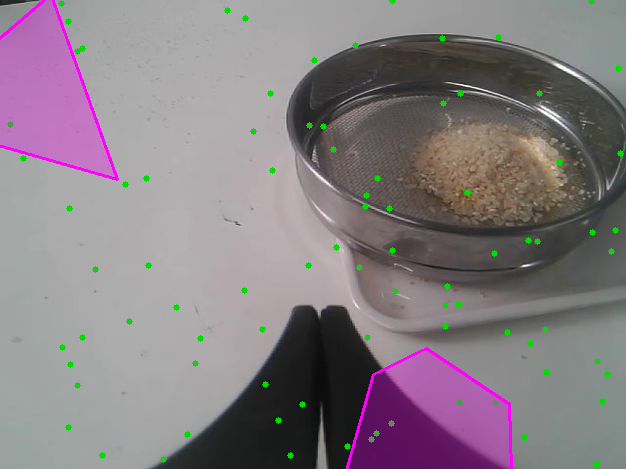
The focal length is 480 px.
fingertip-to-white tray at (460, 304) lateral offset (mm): right 80
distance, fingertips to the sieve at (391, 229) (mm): 138
